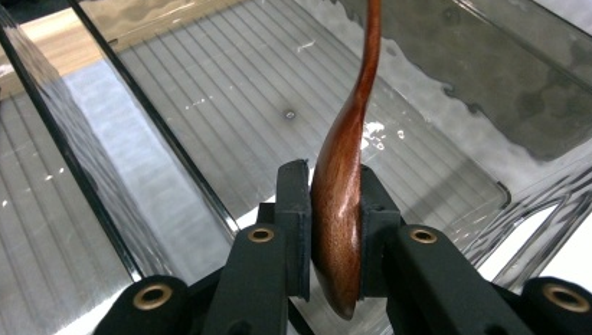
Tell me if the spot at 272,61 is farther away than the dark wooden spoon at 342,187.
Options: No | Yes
Yes
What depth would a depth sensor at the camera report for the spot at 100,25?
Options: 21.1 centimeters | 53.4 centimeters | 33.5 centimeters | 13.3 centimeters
21.1 centimeters
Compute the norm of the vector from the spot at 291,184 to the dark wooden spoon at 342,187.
1.6 centimeters.
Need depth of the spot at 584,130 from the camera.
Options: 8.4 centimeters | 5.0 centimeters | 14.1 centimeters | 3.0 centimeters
14.1 centimeters
